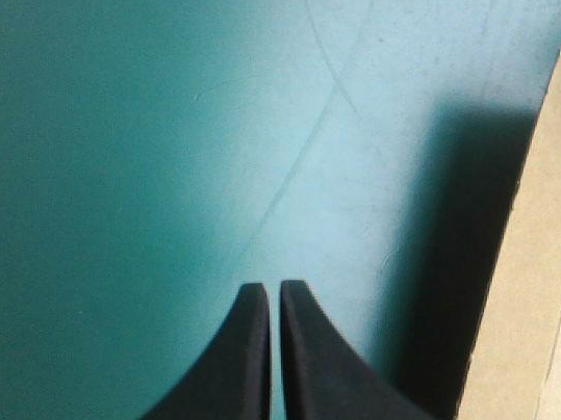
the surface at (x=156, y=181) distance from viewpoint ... 258 mm.
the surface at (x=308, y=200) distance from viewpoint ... 272 mm.
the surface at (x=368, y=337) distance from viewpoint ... 282 mm.
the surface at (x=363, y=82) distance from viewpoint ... 275 mm.
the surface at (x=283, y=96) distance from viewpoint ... 267 mm.
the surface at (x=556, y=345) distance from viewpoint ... 297 mm.
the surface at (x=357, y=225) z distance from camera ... 278 mm.
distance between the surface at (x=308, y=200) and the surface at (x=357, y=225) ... 30 mm.
